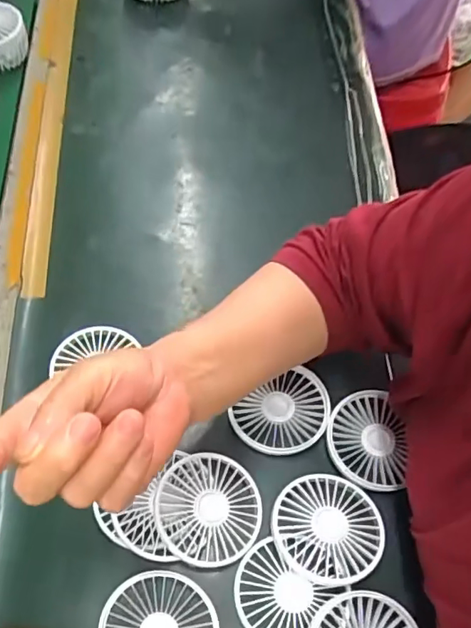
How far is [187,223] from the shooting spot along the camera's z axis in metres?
0.575

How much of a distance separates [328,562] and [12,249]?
440mm

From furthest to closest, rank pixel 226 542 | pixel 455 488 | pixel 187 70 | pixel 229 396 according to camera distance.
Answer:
pixel 187 70 > pixel 226 542 > pixel 229 396 > pixel 455 488

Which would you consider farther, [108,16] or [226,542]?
[108,16]

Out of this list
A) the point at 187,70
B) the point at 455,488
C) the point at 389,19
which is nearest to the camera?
the point at 455,488

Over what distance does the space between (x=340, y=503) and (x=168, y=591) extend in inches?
6.23

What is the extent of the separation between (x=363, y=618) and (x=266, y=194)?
46.4cm

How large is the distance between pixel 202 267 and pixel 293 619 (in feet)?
1.138

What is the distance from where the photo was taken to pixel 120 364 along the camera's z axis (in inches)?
10.62

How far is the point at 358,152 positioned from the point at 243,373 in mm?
398

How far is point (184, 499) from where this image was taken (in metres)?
0.380

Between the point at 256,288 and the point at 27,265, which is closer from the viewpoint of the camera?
the point at 256,288

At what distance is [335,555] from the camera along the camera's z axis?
1.246 ft

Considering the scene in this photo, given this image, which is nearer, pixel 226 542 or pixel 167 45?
pixel 226 542

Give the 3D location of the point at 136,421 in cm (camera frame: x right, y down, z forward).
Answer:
(-4.7, 5.2, 23.4)

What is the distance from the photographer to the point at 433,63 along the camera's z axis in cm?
108.5

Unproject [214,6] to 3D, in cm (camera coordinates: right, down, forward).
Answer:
(-3.4, -40.6, 79.4)

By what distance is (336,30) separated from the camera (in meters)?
0.758

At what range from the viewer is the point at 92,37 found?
754mm

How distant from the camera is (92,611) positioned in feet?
1.133

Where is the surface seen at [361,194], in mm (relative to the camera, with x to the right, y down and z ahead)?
(139, -126, 627)

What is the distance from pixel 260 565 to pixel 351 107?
541 mm

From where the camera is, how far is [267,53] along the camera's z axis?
74.4cm
